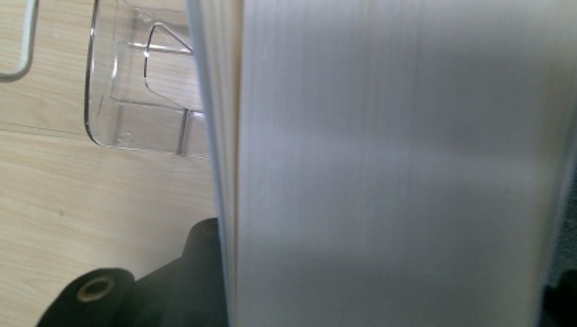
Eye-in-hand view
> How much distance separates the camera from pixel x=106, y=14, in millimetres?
about 301 mm
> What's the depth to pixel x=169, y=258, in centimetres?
about 29.0 cm
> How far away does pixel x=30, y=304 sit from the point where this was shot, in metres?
about 0.308 m
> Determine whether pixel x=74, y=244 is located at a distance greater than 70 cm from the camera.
no
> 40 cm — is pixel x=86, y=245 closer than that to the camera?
yes
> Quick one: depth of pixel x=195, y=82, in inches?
about 11.4 in
